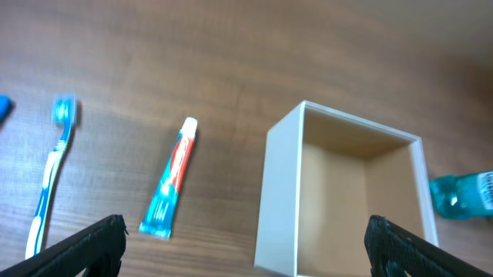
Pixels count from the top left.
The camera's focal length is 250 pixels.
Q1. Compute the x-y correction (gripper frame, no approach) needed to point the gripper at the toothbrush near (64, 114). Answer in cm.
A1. 21 left, 3 down

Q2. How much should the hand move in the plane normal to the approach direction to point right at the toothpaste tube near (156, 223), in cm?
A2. 10 left, 14 down

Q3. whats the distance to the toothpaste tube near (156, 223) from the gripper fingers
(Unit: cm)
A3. 22

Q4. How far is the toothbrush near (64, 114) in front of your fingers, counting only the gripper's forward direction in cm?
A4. 19

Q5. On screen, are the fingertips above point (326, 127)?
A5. no

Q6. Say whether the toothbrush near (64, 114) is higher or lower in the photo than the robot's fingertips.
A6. higher

